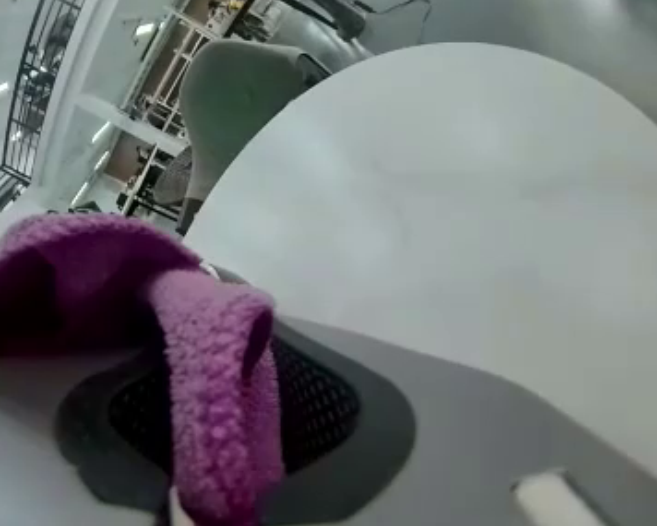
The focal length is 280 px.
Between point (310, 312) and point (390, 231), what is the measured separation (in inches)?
2.65

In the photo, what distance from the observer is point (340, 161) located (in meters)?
0.196

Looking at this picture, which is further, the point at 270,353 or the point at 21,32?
the point at 21,32

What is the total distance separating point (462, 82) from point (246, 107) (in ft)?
2.063

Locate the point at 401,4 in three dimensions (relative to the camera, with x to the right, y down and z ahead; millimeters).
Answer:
(563, -1481, 1272)

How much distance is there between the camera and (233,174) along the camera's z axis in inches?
13.18

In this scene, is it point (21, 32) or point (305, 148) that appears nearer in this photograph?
point (305, 148)

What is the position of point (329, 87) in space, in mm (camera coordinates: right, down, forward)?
(9, -163, 234)

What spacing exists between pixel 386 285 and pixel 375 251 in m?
0.020

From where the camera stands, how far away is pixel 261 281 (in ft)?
0.730

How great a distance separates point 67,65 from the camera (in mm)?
2193

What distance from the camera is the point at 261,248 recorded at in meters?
0.238

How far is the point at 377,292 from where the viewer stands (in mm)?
149

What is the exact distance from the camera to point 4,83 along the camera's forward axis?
195.9 centimetres

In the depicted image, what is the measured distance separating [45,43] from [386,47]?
17.159 feet

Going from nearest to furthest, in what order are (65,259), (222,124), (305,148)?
(65,259)
(305,148)
(222,124)

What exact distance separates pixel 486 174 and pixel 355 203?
78mm

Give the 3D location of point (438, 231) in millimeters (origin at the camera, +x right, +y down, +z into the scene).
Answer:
(51, -13, 134)

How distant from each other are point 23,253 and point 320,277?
0.154 meters

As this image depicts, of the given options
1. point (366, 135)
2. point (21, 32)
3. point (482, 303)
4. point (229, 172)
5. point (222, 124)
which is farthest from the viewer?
point (21, 32)

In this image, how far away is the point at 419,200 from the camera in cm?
14.4

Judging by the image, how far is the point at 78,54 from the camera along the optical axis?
2223mm

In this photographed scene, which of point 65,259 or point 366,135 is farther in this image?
point 366,135
